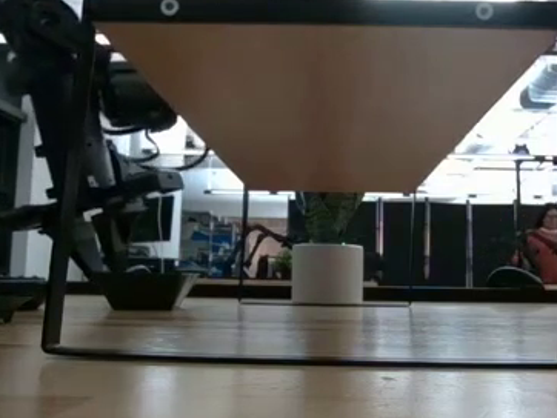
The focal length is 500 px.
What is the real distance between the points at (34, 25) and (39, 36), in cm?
1.2
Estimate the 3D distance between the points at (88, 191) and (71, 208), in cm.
2.6
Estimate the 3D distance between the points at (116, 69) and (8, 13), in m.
0.10
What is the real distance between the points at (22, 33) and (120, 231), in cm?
20.0
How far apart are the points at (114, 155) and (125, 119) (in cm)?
3.9
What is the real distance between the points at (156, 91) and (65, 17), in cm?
10.1
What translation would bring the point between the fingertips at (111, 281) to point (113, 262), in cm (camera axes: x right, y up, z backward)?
0.8, 2.1, 1.6
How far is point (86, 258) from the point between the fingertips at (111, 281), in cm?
3.2
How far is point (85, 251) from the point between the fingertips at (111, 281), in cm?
3.9
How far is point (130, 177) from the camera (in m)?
0.46
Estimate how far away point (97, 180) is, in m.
0.48
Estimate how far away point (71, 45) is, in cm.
47.0
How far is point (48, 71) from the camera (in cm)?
47.4
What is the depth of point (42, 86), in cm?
47.0
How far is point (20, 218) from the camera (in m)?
0.48
